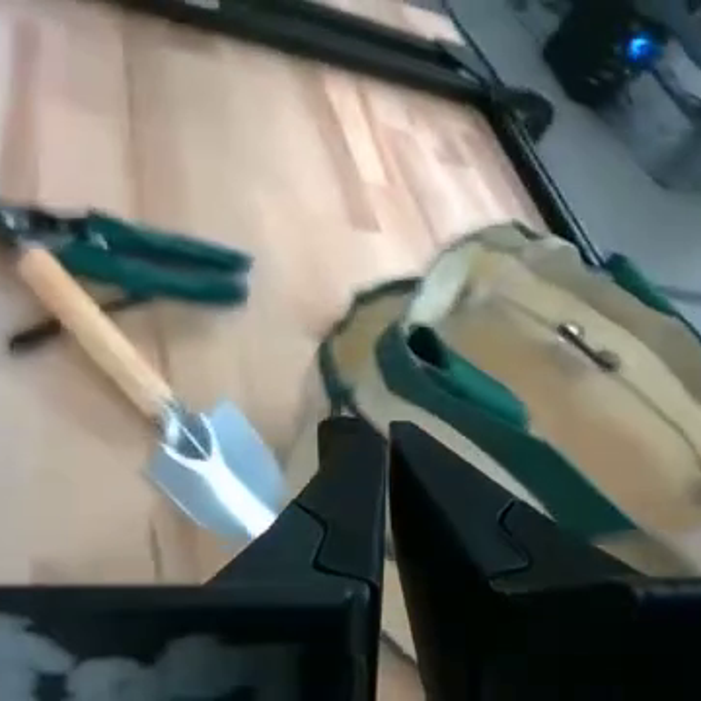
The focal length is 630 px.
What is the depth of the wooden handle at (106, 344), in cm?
28.5
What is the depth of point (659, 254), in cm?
255.6
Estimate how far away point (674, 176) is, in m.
2.98
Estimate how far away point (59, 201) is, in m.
0.34
